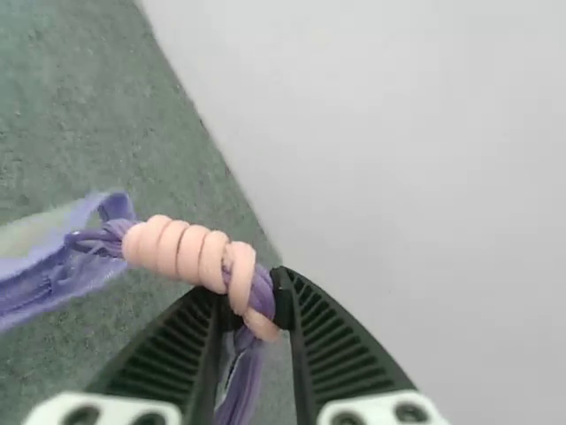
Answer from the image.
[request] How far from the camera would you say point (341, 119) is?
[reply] approx. 389 mm
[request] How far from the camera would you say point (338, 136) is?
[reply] approx. 399 mm
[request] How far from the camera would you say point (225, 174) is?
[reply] approx. 488 mm
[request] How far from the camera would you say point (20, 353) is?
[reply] approx. 293 mm
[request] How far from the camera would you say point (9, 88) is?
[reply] approx. 339 mm
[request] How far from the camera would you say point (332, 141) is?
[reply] approx. 406 mm
